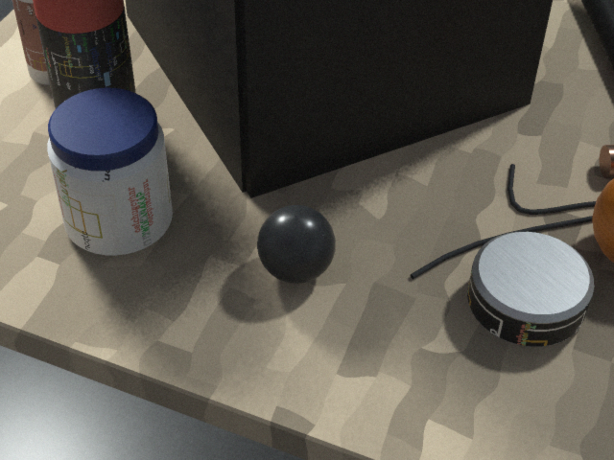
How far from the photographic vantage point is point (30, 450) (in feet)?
4.527

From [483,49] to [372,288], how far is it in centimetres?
22.1

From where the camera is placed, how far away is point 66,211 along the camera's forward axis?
76.2 centimetres

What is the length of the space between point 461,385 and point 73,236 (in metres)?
0.304

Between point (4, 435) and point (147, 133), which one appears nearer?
point (147, 133)

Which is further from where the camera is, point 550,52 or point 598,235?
point 550,52

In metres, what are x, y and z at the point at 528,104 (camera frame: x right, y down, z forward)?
(0.193, -0.109, 0.913)

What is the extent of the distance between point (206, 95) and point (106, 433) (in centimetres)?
70.5

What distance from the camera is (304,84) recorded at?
30.41 inches

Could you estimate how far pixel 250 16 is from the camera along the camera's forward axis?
707mm

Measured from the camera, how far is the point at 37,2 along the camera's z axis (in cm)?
77.2

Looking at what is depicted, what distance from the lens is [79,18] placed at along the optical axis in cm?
77.0

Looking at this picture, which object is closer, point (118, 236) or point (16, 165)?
point (118, 236)

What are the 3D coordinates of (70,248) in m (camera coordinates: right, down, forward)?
(-0.178, 0.014, 0.790)

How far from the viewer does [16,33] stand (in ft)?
3.197

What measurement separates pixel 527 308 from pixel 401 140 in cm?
21.3

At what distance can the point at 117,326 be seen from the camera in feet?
2.426

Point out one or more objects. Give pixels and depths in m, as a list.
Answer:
- ball (295,243): 0.729 m
- jar (110,171): 0.723 m
